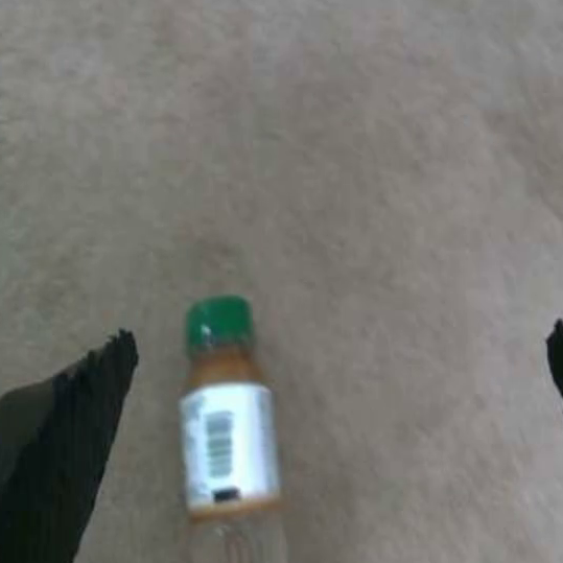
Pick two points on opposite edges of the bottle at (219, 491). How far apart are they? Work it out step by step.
True size ~ 4.8 cm
Endpoints: (186, 494), (279, 486)
Apparent size = sqrt((279 - 186)**2 + (494 - 486)**2) = 93 px
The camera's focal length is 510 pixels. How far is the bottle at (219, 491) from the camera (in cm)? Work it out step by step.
Distance = focal length * true size / apparent size = 510 * 4.8 / 93 = 26.3 cm
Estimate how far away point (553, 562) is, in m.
0.334
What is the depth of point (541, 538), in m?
0.335
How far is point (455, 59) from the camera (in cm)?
39.3
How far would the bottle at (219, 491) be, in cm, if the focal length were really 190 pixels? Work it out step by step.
Distance = focal length * true size / apparent size = 190 * 4.8 / 93 = 9.8 cm
